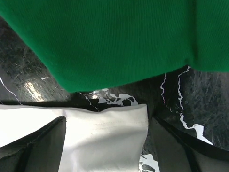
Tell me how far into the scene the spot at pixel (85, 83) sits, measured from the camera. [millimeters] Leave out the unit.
106
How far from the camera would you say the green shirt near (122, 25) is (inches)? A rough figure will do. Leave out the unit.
3
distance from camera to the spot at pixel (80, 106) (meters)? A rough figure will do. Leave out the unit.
0.15
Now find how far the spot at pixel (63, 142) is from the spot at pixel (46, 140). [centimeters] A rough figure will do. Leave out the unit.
4
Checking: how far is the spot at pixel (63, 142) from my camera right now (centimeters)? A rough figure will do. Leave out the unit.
14
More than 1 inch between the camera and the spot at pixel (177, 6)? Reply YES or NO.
YES
